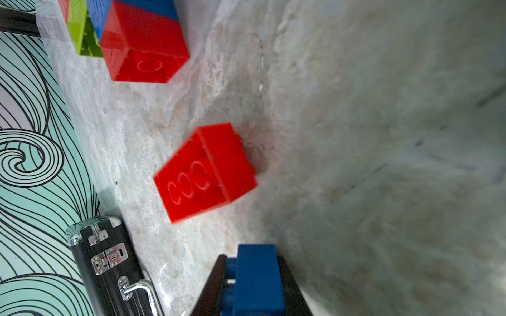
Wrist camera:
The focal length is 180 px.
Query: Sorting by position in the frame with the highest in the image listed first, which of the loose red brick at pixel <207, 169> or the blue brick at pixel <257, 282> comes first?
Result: the loose red brick
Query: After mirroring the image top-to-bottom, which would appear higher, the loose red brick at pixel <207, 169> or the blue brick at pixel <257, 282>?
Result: the blue brick
